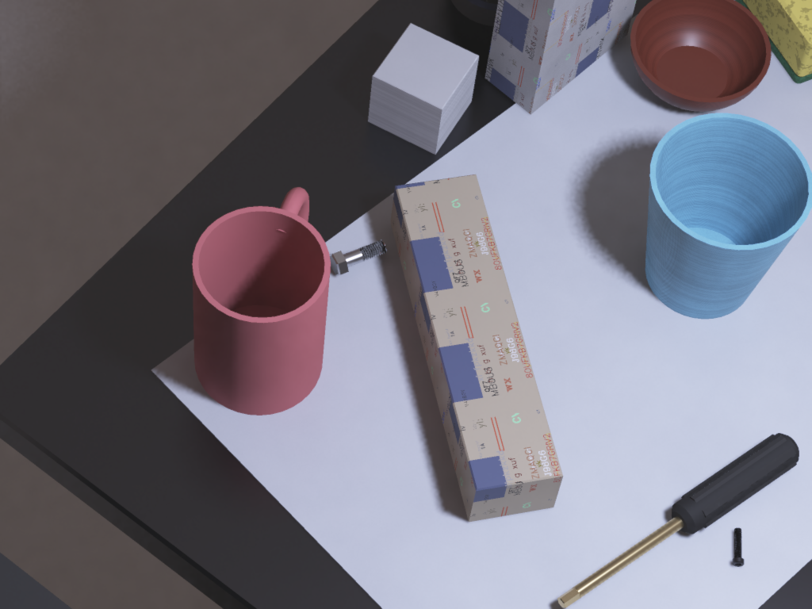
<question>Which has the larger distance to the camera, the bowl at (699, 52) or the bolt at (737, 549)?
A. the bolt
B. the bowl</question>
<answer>B. the bowl</answer>
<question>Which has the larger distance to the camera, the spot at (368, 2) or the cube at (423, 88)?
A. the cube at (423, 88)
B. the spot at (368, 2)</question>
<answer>B. the spot at (368, 2)</answer>
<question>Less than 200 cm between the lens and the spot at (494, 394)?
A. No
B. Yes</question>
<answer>B. Yes</answer>
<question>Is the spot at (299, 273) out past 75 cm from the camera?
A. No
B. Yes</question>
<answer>B. Yes</answer>
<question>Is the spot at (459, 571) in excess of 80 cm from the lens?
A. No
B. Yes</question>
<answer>B. Yes</answer>
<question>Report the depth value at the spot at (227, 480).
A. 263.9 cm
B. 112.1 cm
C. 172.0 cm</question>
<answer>B. 112.1 cm</answer>
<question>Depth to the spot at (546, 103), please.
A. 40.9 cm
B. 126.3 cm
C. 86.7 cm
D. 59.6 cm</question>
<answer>B. 126.3 cm</answer>
